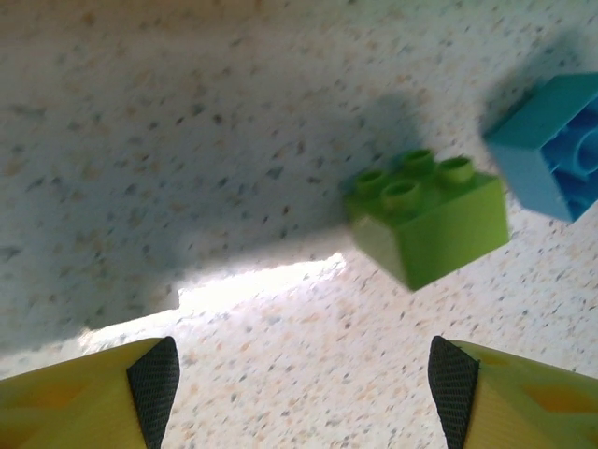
Input: Does the direction the gripper faces take it within 21mm of the green brick @ (426, 220)? Answer yes or no.
Output: No.
Input: How far past the fingertips, in the pointing direction, is the green brick @ (426, 220) in mm?
Output: About 10mm.
